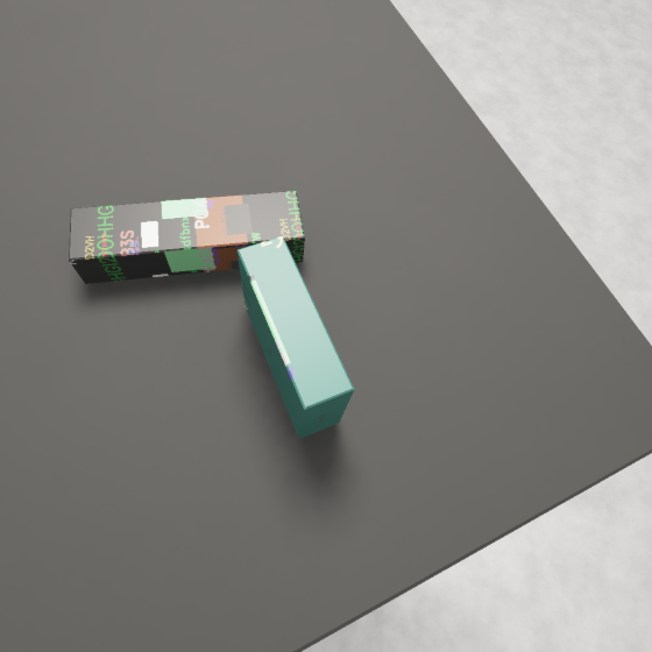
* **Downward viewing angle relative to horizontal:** 65 deg
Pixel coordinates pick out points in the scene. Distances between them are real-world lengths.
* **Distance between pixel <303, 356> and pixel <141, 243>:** 12 cm
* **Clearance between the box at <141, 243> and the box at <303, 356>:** 2 cm
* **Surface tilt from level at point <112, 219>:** 0 deg
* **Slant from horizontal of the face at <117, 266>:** 90 deg
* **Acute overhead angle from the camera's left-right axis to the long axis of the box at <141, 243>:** 10 deg
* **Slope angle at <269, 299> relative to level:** 0 deg
